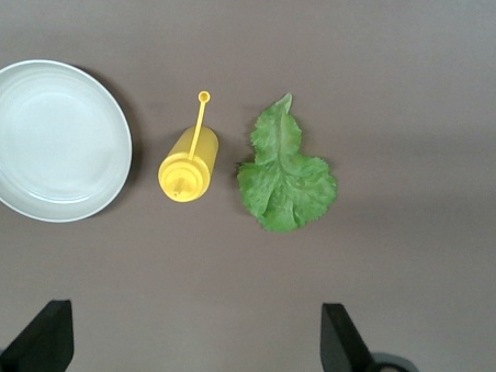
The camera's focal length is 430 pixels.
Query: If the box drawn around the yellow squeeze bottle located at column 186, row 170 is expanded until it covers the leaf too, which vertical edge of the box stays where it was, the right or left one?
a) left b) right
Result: a
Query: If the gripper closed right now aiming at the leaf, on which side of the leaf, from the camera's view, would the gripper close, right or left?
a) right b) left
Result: b
